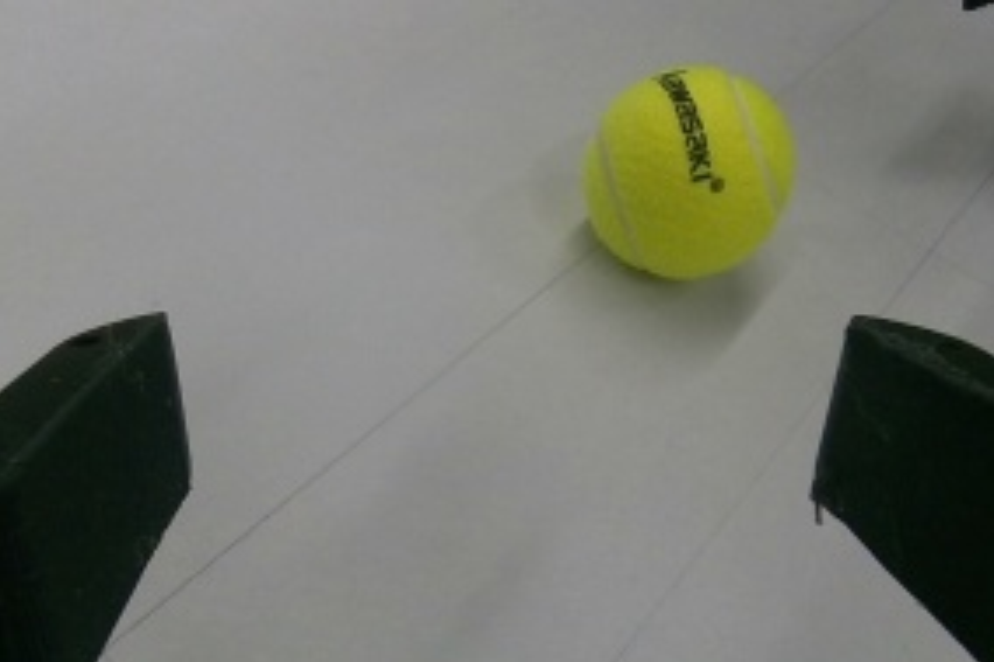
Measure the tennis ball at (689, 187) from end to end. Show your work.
True span ~ 6.3 cm
Edge pixels: (689, 68), (689, 278)
Span in pixels = 278 - 68 = 210 px
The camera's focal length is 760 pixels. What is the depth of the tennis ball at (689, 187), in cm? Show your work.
Depth = focal length * true span / span in pixels = 760 * 6.3 / 210 = 22.8 cm
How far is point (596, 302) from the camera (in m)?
0.262
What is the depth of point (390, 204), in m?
0.277
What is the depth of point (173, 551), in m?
0.194
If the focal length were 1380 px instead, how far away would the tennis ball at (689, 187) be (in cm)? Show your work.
Depth = focal length * true span / span in pixels = 1380 * 6.3 / 210 = 41.4 cm
